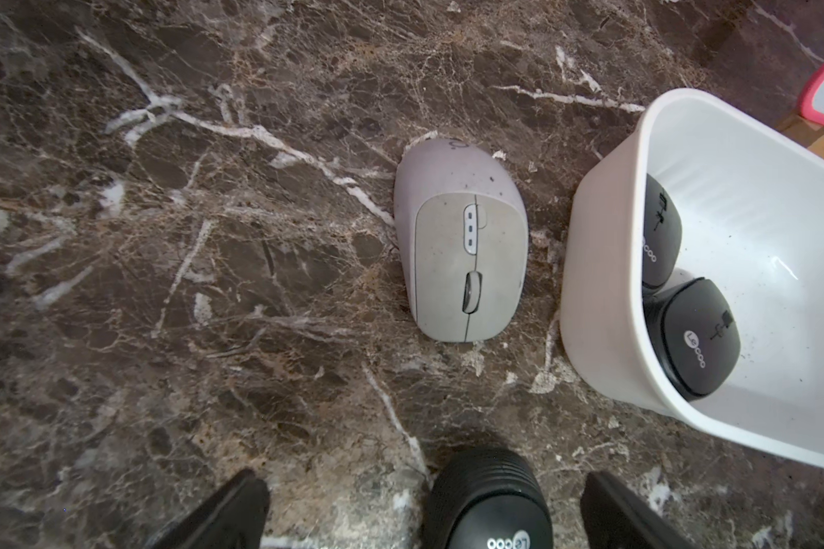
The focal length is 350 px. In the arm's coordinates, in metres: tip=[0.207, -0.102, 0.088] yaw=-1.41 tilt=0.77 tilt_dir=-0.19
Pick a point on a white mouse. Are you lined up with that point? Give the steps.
White mouse: pixel (460, 221)
Going straight down, the gripper lands at: (373, 443)
Offset right in the picture ≈ 0.030 m
Offset up in the picture ≈ 0.094 m
Picture right, in the arm's axes = (cos(yaw), sin(yaw)) = (cos(-1.41), sin(-1.41)) = (0.160, -0.987)
Picture up, in the arm's axes = (-sin(yaw), cos(yaw)) = (0.987, 0.160)
Move = offset right × picture right + offset up × picture up = 0.030 × (0.160, -0.987) + 0.094 × (0.987, 0.160) = (0.098, -0.015) m
Target = tip + move = (0.207, -0.102) + (0.098, -0.015) = (0.305, -0.117) m
Distance to move = √(0.098² + (-0.015)²) = 0.099 m
Lined up (within 0.02 m)? 0.099 ≥ 0.02, so no
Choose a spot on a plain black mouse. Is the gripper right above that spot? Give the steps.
Plain black mouse: pixel (691, 324)
Going straight down, the gripper lands at: (373, 443)
Offset right in the picture ≈ 0.176 m
Offset up in the picture ≈ 0.056 m
Picture right, in the arm's axes = (cos(yaw), sin(yaw)) = (cos(-1.41), sin(-1.41)) = (0.160, -0.987)
Picture up, in the arm's axes = (-sin(yaw), cos(yaw)) = (0.987, 0.160)
Move = offset right × picture right + offset up × picture up = 0.176 × (0.160, -0.987) + 0.056 × (0.987, 0.160) = (0.083, -0.165) m
Target = tip + move = (0.207, -0.102) + (0.083, -0.165) = (0.290, -0.267) m
Distance to move = √(0.083² + (-0.165)²) = 0.185 m
Lined up (within 0.02 m)? 0.185 ≥ 0.02, so no
